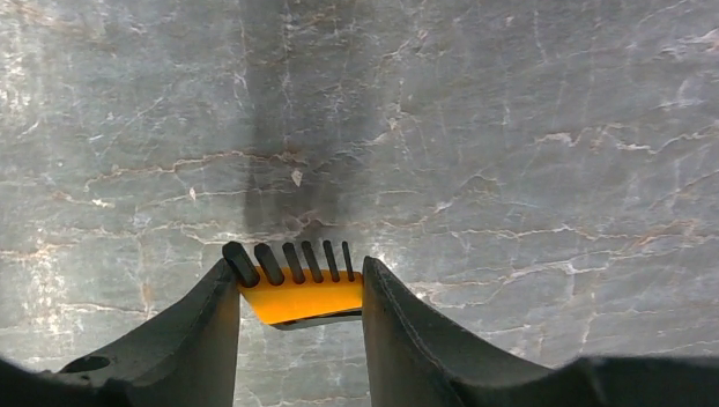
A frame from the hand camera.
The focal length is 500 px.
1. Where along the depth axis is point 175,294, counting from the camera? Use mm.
171
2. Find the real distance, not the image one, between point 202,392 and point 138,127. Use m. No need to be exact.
0.08
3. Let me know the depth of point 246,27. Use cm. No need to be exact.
12
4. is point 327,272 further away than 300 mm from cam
No
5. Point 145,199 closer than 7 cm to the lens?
No
